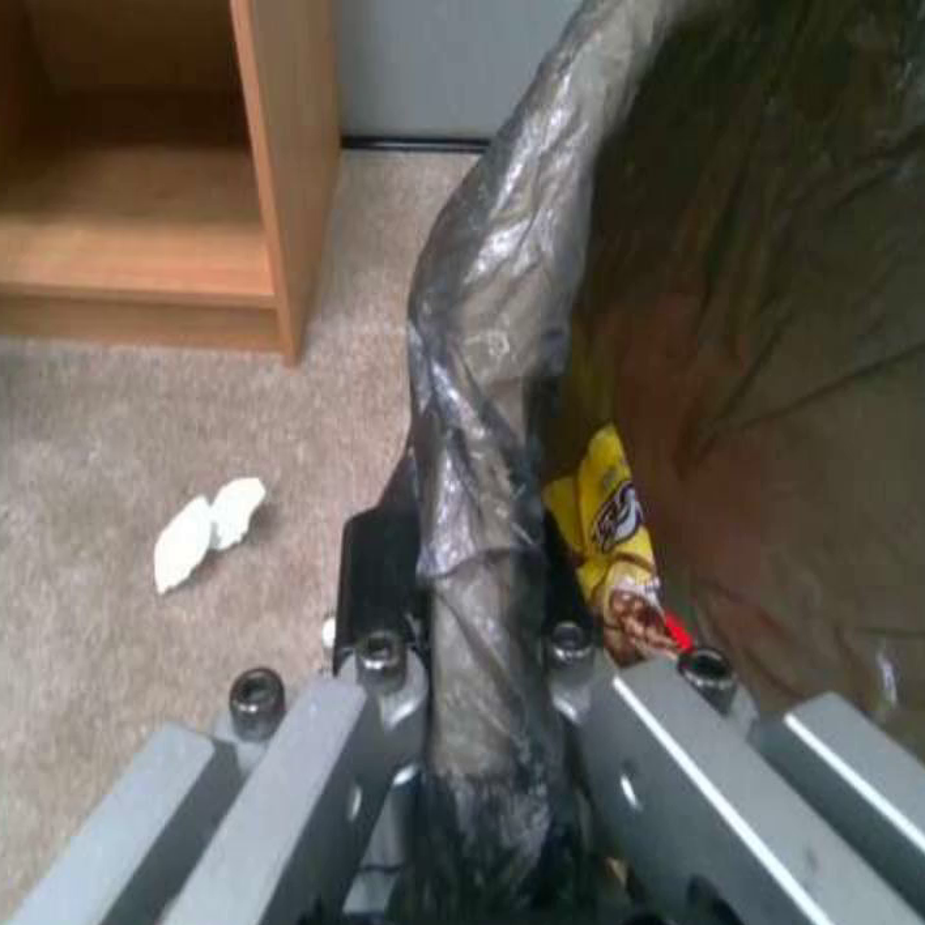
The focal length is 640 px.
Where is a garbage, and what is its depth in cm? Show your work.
Location: (203, 527)
Edges: (154, 564), (262, 487)
Apparent size = sqrt((262 - 154)^2 + (564 - 487)^2) = 133 px
Actual size: about 11.1 cm
Distance = focal length * actual size / apparent size = 640 * 11.1 / 133 = 53.4 cm
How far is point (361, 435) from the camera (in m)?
0.651
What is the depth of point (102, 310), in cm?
70.0
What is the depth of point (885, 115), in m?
0.172
